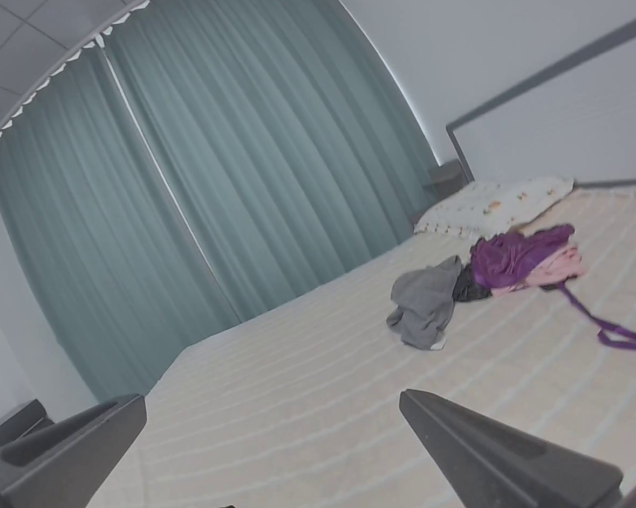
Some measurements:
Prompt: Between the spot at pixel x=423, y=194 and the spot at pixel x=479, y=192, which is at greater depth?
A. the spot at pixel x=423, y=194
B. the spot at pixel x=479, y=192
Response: A

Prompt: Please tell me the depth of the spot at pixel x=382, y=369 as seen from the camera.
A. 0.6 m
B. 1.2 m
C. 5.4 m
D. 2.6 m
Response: A

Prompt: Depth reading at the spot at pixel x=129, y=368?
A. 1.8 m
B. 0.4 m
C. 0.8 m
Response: A

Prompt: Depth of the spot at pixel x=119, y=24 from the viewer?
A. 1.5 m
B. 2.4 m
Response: A

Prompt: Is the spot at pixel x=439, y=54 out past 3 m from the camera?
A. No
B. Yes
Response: A

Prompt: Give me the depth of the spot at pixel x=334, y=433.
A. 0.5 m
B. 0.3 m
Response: A

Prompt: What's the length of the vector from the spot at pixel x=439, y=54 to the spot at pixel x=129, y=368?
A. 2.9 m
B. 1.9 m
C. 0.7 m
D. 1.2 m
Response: A

